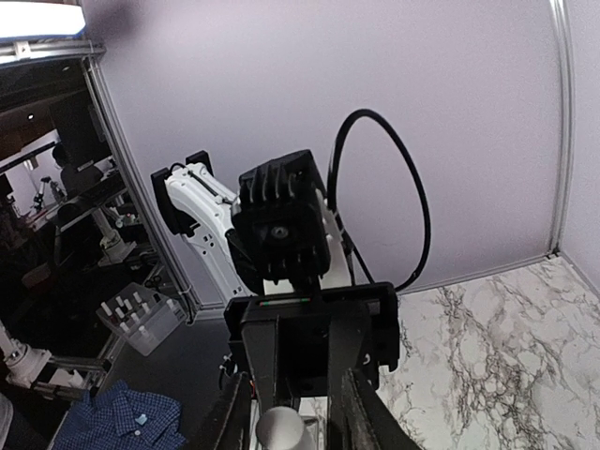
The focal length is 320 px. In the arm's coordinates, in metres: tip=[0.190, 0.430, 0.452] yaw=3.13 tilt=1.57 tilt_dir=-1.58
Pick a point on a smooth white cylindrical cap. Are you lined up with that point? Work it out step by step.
Smooth white cylindrical cap: pixel (282, 430)
Where the gripper would land if lowered straight down: (318, 439)
Error right in the picture ≈ -0.005 m
Error up in the picture ≈ -0.013 m (measured in the arm's xy plane; from this camera angle, the point appears above the landing spot)
Picture right, in the arm's axes = (cos(yaw), sin(yaw)) = (cos(3.13), sin(3.13)) = (-1.000, 0.012)
Picture up, in the arm's axes = (-sin(yaw), cos(yaw)) = (-0.012, -1.000)
Move = error right × picture right + error up × picture up = -0.005 × (-1.000, 0.012) + (-0.013) × (-0.012, -1.000) = (0.005, 0.013) m
Goal = tip + move = (0.190, 0.430) + (0.005, 0.013) = (0.195, 0.443) m
Distance to move = √(0.005² + 0.013²) = 0.014 m
Lined up (within 0.02 m)? 0.014 < 0.02, so yes
